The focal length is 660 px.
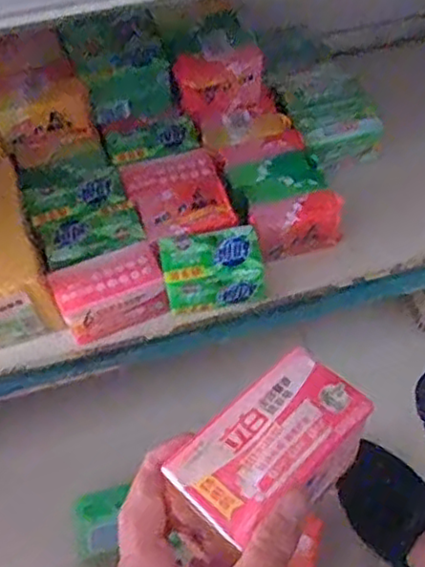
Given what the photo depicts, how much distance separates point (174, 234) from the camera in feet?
2.375

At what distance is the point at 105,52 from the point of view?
2.523ft

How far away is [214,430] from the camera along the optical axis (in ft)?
1.149

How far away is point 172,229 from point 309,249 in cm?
15.8

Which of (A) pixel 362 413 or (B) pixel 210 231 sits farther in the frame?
(B) pixel 210 231

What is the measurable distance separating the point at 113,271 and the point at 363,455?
37.7cm

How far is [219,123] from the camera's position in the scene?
0.806 metres

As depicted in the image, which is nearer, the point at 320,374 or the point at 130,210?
the point at 320,374

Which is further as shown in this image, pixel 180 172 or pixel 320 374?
pixel 180 172

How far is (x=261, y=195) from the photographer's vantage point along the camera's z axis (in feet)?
2.466

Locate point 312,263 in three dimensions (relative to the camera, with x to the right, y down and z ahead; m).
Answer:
(0.115, -0.022, 0.754)

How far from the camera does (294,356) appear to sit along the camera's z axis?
0.380 m

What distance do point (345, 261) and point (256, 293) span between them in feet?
0.375

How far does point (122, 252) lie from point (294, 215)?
194 millimetres

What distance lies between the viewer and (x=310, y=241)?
0.752 metres

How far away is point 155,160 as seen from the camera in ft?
2.537

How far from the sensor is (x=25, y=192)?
0.739 m

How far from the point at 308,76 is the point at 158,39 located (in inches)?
7.45

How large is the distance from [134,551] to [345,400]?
0.134 metres

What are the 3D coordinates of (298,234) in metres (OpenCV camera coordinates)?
(0.098, -0.056, 0.748)

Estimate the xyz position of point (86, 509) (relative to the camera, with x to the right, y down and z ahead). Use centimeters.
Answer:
(-13.6, 24.7, 74.2)
